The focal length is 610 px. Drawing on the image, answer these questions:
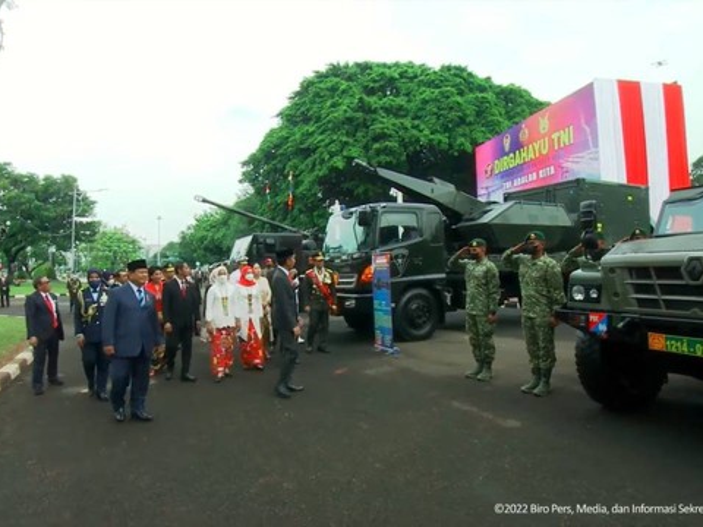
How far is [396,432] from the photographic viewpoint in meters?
5.31

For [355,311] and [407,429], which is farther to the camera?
[355,311]

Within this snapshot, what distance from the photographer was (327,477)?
419 cm

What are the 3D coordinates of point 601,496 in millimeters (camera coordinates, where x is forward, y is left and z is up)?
(3855, -1536, -1440)

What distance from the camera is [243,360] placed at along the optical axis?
29.8 ft

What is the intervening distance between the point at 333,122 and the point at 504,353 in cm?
1705

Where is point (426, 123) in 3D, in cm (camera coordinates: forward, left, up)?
(2518, -307, 572)

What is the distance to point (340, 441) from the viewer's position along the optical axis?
16.6ft

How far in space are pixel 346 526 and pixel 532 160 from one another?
2037 cm

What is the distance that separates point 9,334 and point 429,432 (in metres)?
11.4

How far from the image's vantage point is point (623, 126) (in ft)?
60.7

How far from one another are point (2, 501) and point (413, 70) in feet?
85.3

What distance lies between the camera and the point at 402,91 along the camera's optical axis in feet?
86.8

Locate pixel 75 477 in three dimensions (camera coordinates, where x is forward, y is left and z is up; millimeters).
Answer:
(4264, 1974, -1535)

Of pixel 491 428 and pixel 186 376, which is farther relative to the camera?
pixel 186 376

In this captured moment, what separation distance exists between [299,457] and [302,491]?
0.71 metres

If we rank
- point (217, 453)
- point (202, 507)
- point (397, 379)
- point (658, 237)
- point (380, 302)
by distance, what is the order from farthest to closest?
point (380, 302) > point (397, 379) > point (658, 237) > point (217, 453) > point (202, 507)

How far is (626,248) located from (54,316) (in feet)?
21.8

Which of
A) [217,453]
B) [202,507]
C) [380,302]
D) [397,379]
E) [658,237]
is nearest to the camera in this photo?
[202,507]

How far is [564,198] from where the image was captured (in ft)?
41.7

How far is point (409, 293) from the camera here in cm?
1081

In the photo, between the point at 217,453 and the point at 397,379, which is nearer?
the point at 217,453

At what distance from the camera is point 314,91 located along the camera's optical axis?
89.3 ft
